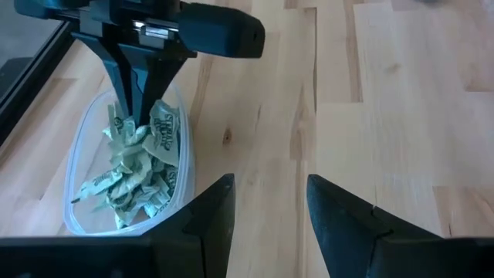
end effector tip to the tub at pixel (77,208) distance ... 21.1 centimeters
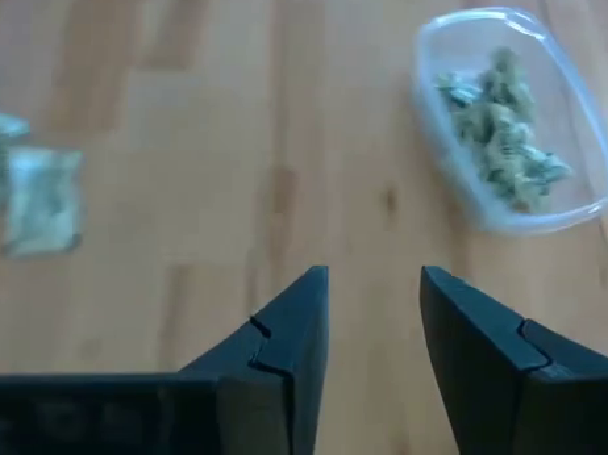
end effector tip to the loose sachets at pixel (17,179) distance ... 23.0 centimeters
